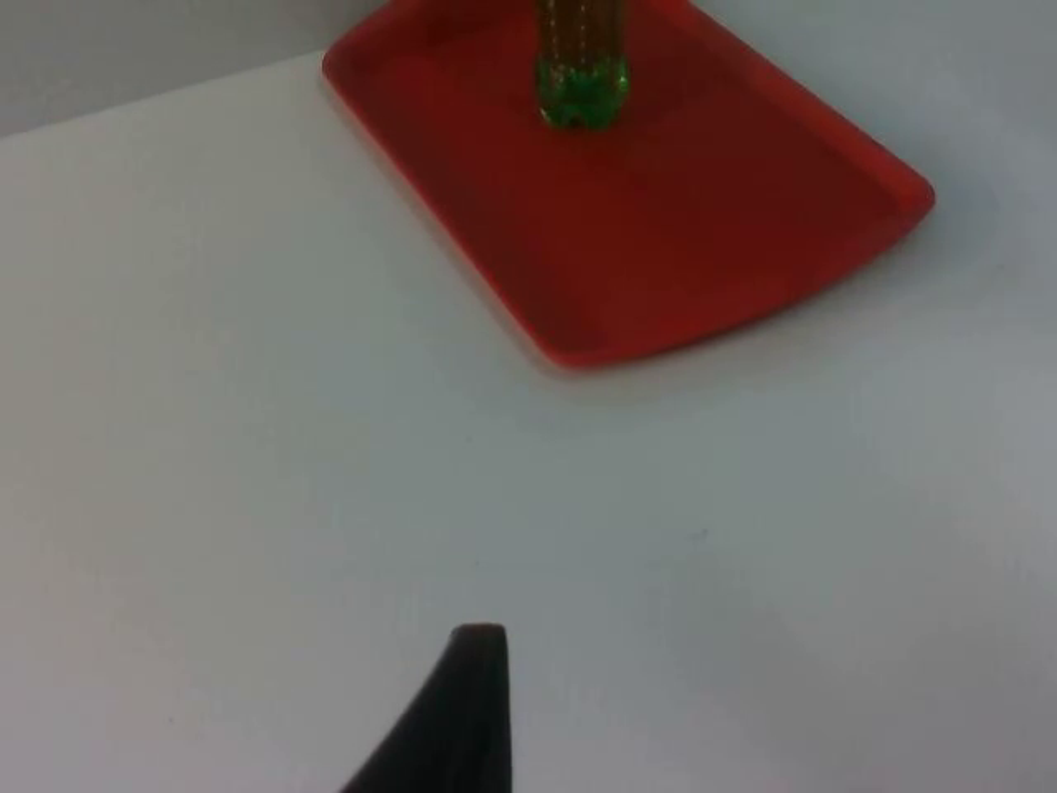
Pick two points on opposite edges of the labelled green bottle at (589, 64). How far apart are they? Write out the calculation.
Physical size ≈ 5.6 cm
Opposite edges: (537, 64), (626, 64)
Size in pixels = 626 - 537 = 89 px
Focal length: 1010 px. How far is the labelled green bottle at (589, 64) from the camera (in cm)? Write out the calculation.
Distance from the camera = focal length · physical size / size in pixels = 1010 · 5.6 / 89 = 63.6 cm
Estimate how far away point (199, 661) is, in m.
0.43
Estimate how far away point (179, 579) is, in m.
0.46
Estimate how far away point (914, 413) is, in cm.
50.1
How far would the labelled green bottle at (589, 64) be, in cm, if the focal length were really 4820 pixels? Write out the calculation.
Distance from the camera = focal length · physical size / size in pixels = 4820 · 5.6 / 89 = 303.3 cm
